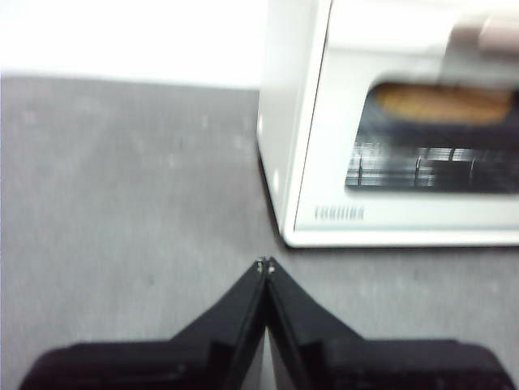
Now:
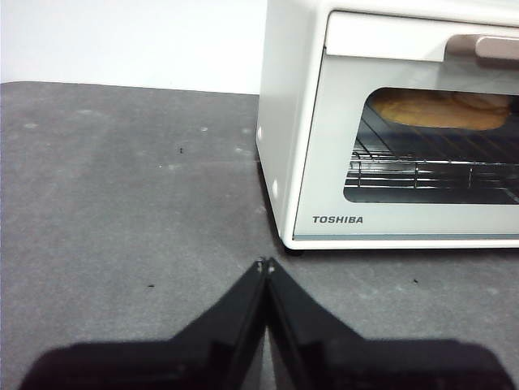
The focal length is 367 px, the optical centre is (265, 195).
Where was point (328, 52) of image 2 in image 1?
[329, 43]
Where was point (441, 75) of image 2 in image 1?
[444, 67]
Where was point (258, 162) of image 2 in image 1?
[258, 155]
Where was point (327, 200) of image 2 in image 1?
[327, 194]
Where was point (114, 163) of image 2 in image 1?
[114, 157]
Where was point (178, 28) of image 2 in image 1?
[178, 20]
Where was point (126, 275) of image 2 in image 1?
[127, 269]
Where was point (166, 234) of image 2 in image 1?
[166, 229]
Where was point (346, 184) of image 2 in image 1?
[347, 180]
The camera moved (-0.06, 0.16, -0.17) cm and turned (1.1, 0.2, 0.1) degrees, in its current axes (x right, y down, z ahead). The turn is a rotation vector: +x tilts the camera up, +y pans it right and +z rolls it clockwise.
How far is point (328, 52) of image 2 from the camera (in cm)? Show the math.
Match in image 1: (329, 43)
Lens distortion: small
Corrected for the turn = (329, 43) rotated by (-1.1, -0.2, -0.1) degrees = (327, 51)
Parallax in x = 327 - 328 = -1 px, too small to triangulate
Depth by eye ≈ 21.7 cm
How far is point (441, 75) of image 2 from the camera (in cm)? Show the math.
Match in image 1: (444, 67)
Lens distortion: small
Corrected for the turn = (444, 67) rotated by (-1.1, -0.2, -0.1) degrees = (441, 75)
Parallax in x = 441 - 441 = 0 px, too small to triangulate
Depth by eye ≈ 23.4 cm
